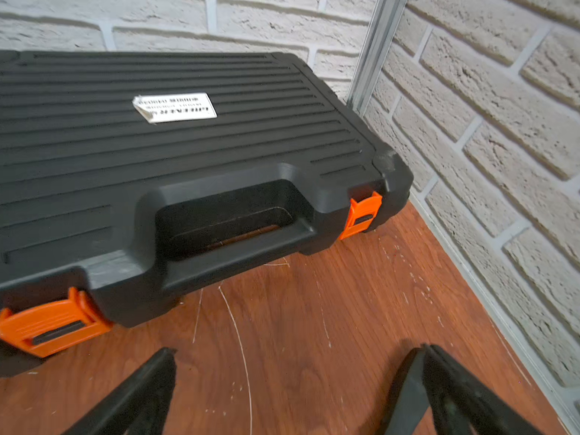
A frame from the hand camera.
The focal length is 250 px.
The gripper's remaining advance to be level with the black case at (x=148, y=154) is 11 centimetres.
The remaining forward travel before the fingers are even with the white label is 16 centimetres.
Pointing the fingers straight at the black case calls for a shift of 11 centimetres left and 5 centimetres up.
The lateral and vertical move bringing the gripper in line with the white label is 11 centimetres left and 7 centimetres up.
